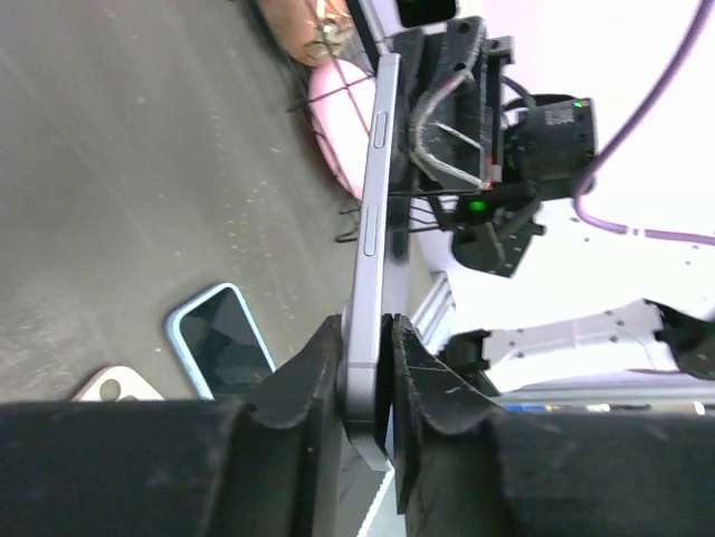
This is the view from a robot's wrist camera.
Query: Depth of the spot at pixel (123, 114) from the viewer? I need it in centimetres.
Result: Depth: 33.2 cm.
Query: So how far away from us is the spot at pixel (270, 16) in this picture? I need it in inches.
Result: Somewhere near 18.5 in.
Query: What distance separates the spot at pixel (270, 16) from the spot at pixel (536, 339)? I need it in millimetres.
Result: Around 478 mm.
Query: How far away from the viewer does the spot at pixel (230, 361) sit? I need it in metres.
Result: Roughly 0.369 m.
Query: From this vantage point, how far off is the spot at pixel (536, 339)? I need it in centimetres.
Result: Maybe 52.5 cm.
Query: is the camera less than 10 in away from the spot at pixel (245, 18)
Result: no
